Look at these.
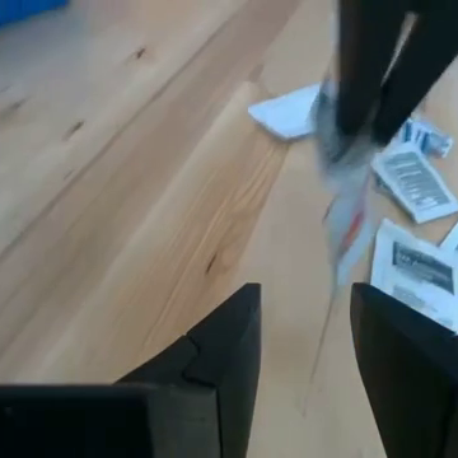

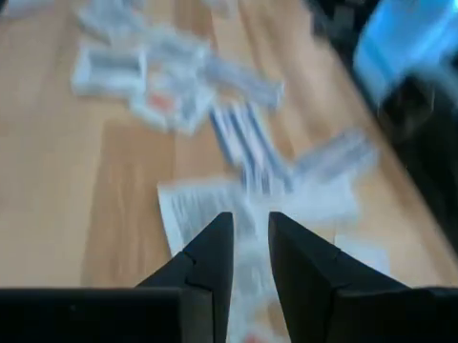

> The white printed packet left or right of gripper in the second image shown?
left
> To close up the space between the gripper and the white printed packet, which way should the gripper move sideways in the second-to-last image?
right
